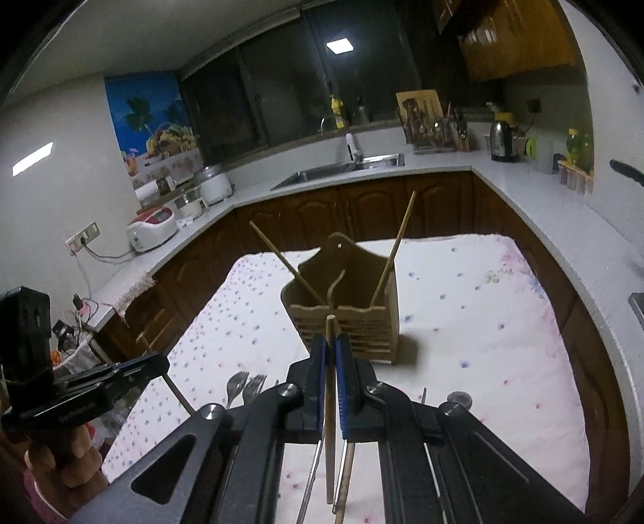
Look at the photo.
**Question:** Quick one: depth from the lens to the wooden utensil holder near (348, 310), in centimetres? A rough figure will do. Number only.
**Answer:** 31

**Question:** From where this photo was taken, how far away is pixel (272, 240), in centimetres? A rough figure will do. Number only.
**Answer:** 157

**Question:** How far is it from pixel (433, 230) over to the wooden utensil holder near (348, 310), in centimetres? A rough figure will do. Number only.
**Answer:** 114

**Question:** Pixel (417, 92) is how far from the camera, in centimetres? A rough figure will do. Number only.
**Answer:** 115

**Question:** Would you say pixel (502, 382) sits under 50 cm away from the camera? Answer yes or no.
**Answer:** yes

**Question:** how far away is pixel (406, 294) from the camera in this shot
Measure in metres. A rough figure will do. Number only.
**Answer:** 0.46

